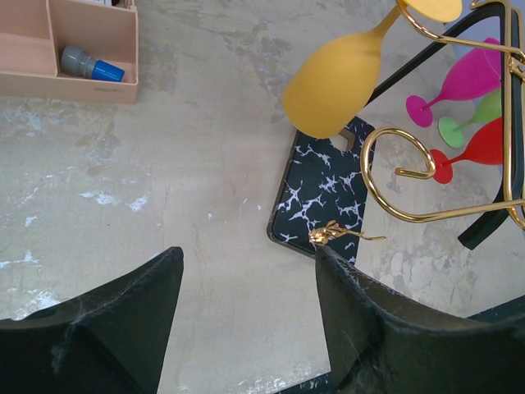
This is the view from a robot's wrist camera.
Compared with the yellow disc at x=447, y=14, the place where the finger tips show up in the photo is lower.
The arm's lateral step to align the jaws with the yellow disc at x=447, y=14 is 13.9 cm right.
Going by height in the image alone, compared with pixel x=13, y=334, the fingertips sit higher.
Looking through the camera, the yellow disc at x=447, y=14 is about 22.6 cm away.
